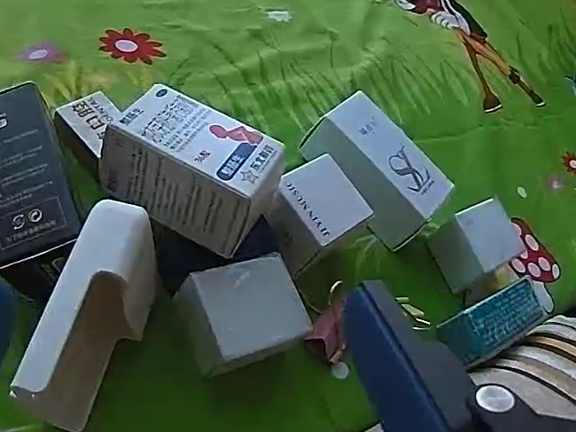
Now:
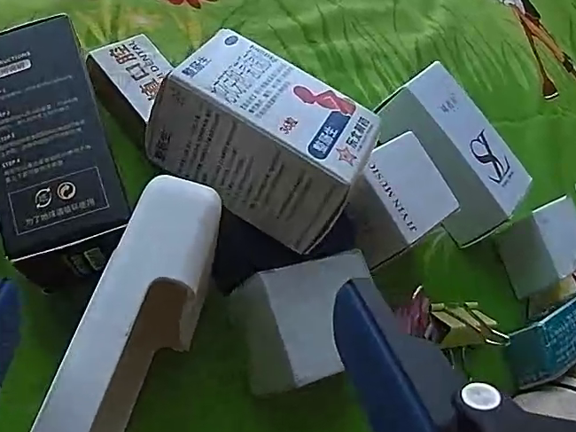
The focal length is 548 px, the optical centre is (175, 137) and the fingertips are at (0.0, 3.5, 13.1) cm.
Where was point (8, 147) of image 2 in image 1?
out of view
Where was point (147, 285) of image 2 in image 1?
[89, 280]
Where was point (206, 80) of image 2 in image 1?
[139, 126]
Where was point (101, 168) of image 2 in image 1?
[60, 197]
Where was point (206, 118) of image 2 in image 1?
[139, 156]
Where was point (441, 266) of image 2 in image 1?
[373, 267]
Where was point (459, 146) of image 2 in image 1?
[377, 163]
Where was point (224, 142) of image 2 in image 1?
[155, 173]
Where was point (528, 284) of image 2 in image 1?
[459, 279]
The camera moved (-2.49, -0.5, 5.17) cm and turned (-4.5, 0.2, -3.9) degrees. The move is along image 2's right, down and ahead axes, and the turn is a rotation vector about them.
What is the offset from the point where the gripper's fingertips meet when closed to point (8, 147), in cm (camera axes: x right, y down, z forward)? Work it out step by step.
In image 1: out of view, so can't triangulate
Depth by eye ≈ 16.4 cm
Right of the camera ≈ -5.2 cm
Down from the camera ≈ 0.3 cm
From the fingertips = (right, down, depth) − fingertips = (-5.2, 0.3, 16.4) − (0.0, 3.5, 13.1) = (-5.2, -3.2, 3.3) cm
Between the fingers? no
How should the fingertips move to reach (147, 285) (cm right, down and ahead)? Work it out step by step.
In image 1: (89, 280)
Lens distortion: small
Without the rotation = (89, 280) rotated by (4.5, -0.2, 3.9) degrees = (81, 229)
Parallax in x = 81 − 147 = -66 px
Pixels from centre = 81 − 175 = -94 px
Depth = (focal length × move right − pixels from centre × move ahead) / parallax = (548 × (-2.49) − (-94) × 5.17) / (-66) = (-1364.52 − (-485.98)) / (-66) = -878.54 / (-66) = 13.3 cm
Right of the camera = (x − centre x) × depth / focal length = (147 − 175) × 13.3 / 548 = -0.7 cm
Down from the camera = (y − centre y) × depth / focal length = (285 − 137) × 13.3 / 548 = 3.6 cm
From the fingertips = (right, down, depth) − fingertips = (-0.7, 3.6, 13.3) − (0.0, 3.5, 13.1) = (-0.7, 0.1, 0.2) cm
Between the fingers? yes
